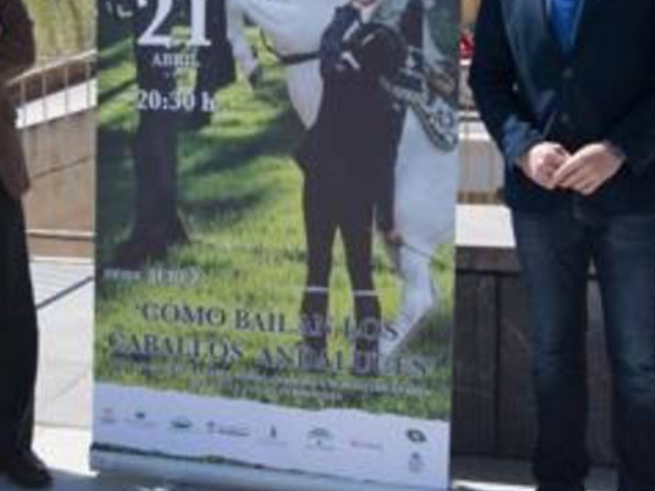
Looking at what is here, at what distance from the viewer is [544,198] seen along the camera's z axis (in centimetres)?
391

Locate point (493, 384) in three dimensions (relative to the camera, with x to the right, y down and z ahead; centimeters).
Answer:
(54, 45, 489)

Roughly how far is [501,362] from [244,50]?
1.36 metres

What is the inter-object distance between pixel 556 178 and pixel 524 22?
17.4 inches

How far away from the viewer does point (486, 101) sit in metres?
3.99

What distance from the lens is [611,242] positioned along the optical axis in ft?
12.7

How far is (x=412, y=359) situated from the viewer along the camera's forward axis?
14.3ft

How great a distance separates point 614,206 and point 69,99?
36.9ft

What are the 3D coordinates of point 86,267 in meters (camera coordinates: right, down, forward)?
(-1.32, 0.12, 7.97)

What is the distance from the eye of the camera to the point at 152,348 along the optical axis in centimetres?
462

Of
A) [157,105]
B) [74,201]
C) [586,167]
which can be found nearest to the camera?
[586,167]

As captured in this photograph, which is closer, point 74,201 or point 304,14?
point 304,14

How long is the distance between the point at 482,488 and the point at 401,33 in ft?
4.82

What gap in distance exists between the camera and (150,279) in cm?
458

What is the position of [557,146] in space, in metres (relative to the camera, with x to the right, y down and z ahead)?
(0.58, -0.25, 3.79)

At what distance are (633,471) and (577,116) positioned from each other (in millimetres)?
958

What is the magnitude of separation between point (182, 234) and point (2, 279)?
61 cm

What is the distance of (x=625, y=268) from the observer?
152 inches

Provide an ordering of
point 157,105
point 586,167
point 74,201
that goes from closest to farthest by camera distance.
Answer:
1. point 586,167
2. point 157,105
3. point 74,201

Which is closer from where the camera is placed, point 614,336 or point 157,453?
point 614,336

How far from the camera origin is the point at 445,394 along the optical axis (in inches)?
171

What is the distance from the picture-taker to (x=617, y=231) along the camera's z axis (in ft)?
12.6
